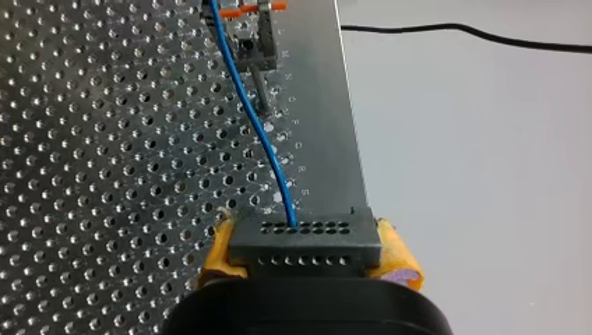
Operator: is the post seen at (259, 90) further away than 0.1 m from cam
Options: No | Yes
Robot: Yes
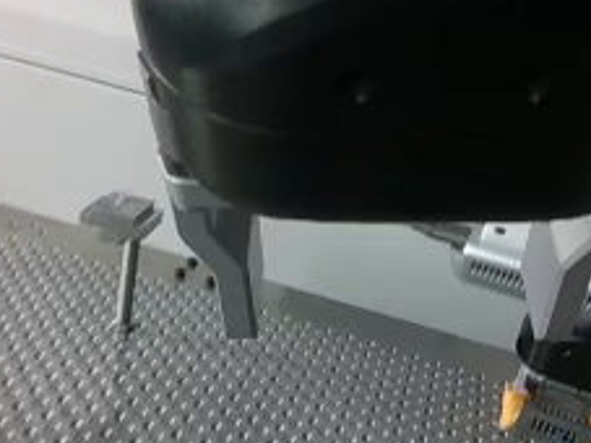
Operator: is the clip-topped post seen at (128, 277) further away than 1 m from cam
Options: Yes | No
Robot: No
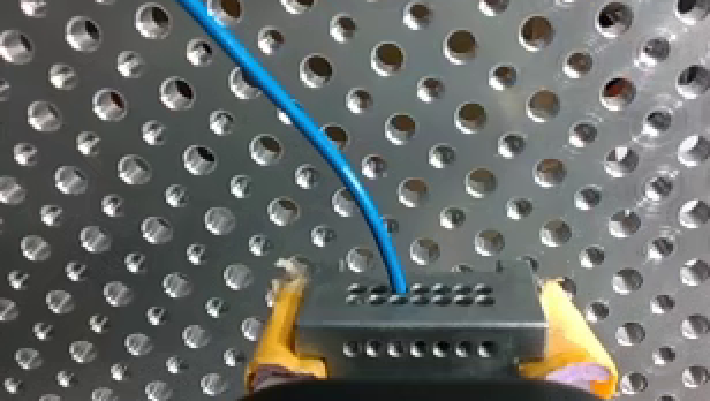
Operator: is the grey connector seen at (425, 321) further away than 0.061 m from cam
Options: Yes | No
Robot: Yes
